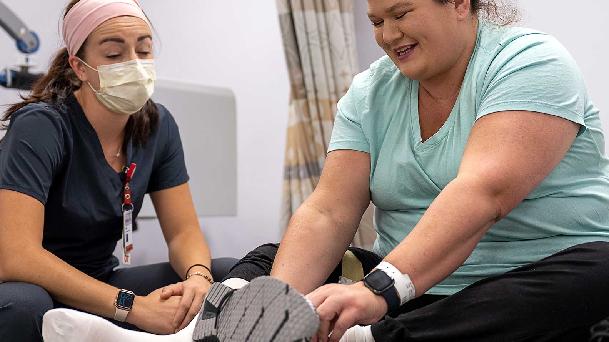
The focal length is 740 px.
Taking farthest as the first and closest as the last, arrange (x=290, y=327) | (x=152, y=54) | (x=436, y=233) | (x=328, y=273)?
(x=152, y=54)
(x=328, y=273)
(x=436, y=233)
(x=290, y=327)

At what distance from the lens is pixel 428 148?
1.33 metres

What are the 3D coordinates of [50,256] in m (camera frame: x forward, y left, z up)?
(1.47, 0.50, -0.17)

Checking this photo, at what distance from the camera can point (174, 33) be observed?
3.79 m

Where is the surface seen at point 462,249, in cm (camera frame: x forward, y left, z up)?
(110, -23, -12)

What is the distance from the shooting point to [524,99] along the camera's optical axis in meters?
1.17

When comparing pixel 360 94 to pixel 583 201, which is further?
pixel 360 94

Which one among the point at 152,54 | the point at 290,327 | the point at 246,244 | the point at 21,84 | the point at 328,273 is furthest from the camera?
the point at 246,244

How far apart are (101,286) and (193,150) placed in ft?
4.51

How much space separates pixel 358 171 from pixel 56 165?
64cm

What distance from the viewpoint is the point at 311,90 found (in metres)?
2.93

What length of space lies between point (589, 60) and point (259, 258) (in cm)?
180

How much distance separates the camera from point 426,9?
129 cm

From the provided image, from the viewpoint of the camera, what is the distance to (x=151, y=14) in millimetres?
3874

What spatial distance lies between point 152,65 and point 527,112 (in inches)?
36.4

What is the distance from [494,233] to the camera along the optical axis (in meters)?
1.26

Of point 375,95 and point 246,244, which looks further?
point 246,244

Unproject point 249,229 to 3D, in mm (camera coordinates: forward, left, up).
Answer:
(3526, 261, -276)

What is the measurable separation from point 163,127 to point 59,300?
0.51 m

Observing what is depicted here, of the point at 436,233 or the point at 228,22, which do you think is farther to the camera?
the point at 228,22

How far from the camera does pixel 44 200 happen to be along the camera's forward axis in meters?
1.50

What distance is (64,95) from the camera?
66.3 inches

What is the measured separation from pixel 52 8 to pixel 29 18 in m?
0.20
